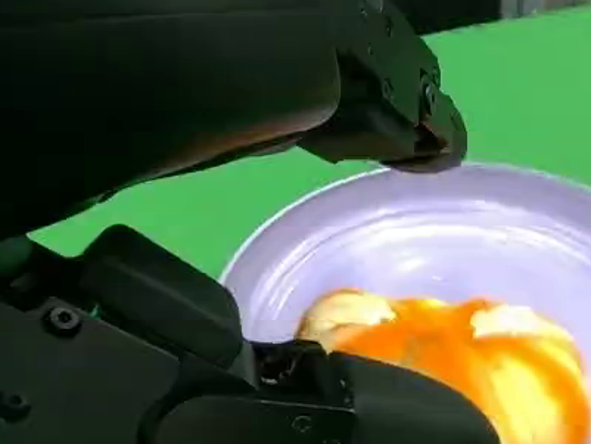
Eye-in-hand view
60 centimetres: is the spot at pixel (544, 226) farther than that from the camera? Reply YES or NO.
NO

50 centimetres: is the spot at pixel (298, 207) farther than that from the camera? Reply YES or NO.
NO

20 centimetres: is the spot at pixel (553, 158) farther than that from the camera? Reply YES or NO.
YES

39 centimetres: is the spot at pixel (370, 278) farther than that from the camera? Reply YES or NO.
NO

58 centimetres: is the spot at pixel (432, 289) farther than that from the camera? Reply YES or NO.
NO

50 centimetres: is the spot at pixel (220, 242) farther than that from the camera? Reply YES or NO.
NO

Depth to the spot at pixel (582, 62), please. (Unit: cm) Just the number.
45.1

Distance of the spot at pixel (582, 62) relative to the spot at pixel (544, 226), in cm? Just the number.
24.7

